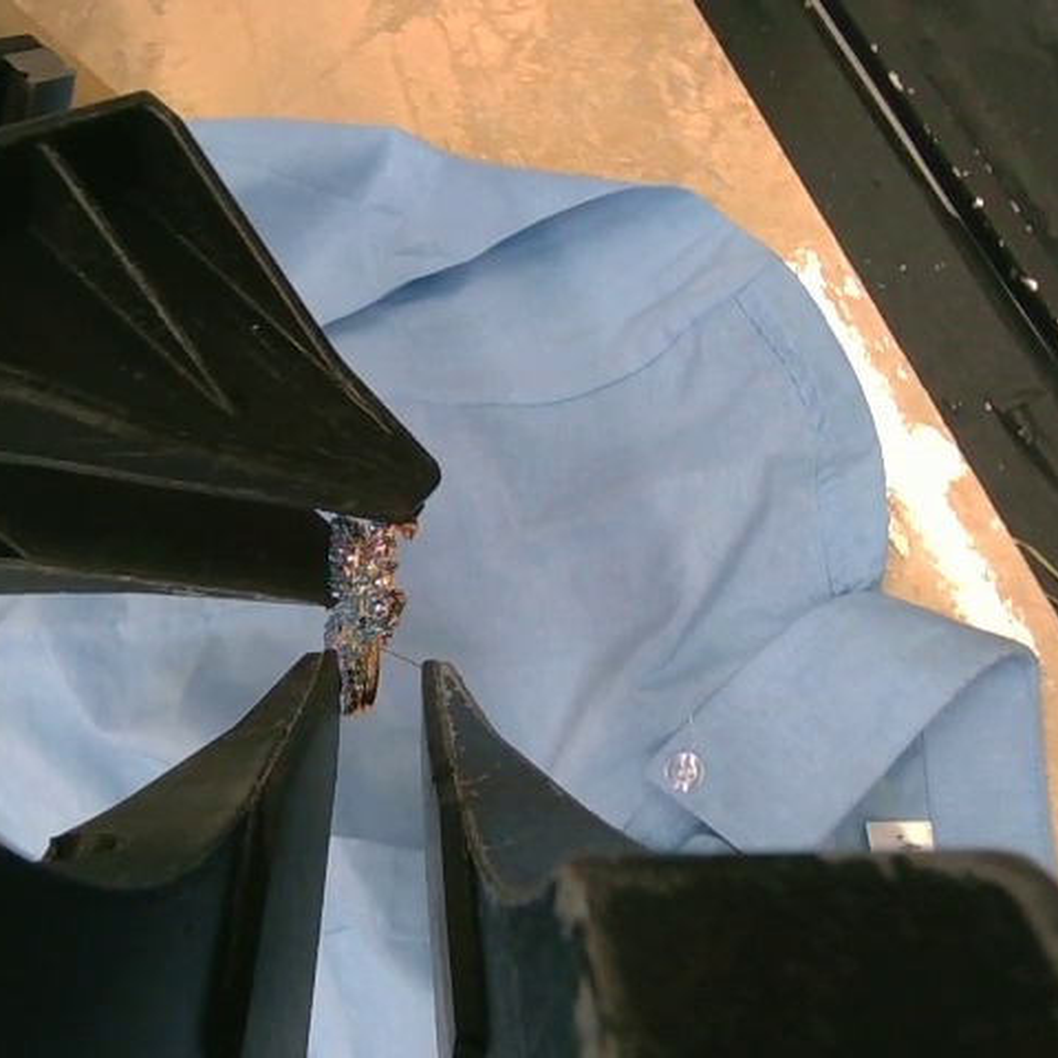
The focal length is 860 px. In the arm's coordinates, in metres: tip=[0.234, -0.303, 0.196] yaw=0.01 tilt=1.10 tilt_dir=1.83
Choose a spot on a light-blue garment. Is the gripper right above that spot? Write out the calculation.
Light-blue garment: at (644, 563)
Where the gripper would land: (397, 678)
Error right in the picture ≈ 0.017 m
Error up in the picture ≈ 0.043 m
Picture right, in the arm's axes = (cos(yaw), sin(yaw)) = (cos(0.01), sin(0.01)) = (1.000, 0.010)
Picture up, in the arm's axes = (-sin(yaw), cos(yaw)) = (-0.010, 1.000)
Move = error right · picture right + error up · picture up = 0.017 · (1.000, 0.010) + 0.043 · (-0.010, 1.000) = (0.017, 0.043) m
Target = tip + move = (0.234, -0.303) + (0.017, 0.043) = (0.251, -0.260) m
Distance to move = √(0.017² + 0.043²) = 0.046 m
Lined up (within 0.02 m)? 0.046 ≥ 0.02, so no
